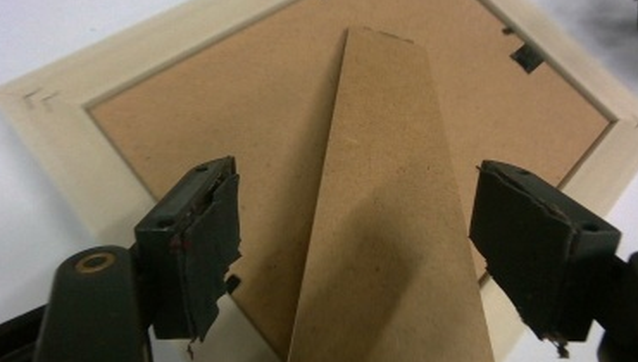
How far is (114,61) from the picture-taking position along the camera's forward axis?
0.511 ft

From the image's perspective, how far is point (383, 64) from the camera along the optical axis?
0.563 ft

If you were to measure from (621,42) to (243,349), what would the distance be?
300 mm

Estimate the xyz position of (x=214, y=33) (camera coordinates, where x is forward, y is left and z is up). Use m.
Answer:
(0.169, 0.047, 0.067)

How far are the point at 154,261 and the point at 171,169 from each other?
3.39 inches

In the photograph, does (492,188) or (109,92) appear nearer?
(492,188)

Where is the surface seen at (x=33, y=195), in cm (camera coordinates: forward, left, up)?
(14.8, 11.3, -0.6)

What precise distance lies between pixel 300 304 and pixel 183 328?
2.7 centimetres

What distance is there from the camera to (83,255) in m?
0.067

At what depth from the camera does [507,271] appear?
0.286ft

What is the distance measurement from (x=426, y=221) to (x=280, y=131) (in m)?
0.077

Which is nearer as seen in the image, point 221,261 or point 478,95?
point 221,261

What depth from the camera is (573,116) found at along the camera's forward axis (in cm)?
19.3

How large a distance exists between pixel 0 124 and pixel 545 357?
0.250 m

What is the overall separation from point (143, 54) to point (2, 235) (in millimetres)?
88

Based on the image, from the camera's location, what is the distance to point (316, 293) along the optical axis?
0.297 ft

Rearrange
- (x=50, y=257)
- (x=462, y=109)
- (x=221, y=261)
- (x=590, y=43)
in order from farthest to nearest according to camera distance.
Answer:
(x=590, y=43)
(x=462, y=109)
(x=50, y=257)
(x=221, y=261)

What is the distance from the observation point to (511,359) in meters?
0.159

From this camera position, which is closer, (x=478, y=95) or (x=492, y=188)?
(x=492, y=188)

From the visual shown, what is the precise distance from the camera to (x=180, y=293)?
0.070 meters

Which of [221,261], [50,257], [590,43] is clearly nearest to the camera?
[221,261]

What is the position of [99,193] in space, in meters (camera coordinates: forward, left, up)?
(0.138, 0.081, -0.005)

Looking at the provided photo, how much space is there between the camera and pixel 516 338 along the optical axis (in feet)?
0.511
